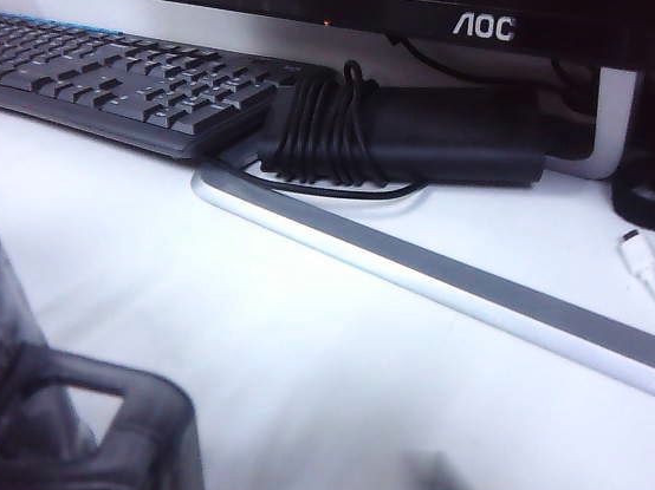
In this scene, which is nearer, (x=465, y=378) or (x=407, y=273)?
(x=465, y=378)

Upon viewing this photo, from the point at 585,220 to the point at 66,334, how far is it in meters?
0.23

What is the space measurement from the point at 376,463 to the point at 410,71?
10.09 inches

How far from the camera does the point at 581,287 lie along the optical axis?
21.9cm

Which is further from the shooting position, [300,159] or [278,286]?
[300,159]

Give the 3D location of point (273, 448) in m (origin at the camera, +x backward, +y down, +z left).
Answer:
(-0.164, 0.062, 0.016)

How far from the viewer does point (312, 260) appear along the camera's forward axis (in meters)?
0.24

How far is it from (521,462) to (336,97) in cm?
21.1

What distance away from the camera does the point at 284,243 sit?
25.0cm

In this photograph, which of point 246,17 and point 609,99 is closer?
point 609,99

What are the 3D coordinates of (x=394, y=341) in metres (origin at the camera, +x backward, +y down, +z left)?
(-0.198, 0.036, -0.025)

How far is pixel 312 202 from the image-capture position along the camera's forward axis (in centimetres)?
27.4

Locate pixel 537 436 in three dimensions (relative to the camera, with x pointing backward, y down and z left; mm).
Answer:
(-164, 59, -64)

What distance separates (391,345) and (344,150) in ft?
0.39

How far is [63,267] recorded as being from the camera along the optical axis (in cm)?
24.1

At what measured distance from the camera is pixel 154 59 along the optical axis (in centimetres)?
38.9

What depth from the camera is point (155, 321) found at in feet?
0.69

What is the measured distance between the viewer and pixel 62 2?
0.51 meters

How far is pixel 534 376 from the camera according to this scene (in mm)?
183

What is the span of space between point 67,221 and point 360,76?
175 mm

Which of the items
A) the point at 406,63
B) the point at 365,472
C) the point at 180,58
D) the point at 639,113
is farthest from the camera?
the point at 180,58

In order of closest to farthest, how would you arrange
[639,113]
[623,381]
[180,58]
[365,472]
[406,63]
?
[365,472] < [623,381] < [639,113] < [406,63] < [180,58]

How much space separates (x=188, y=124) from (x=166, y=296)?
0.11 m
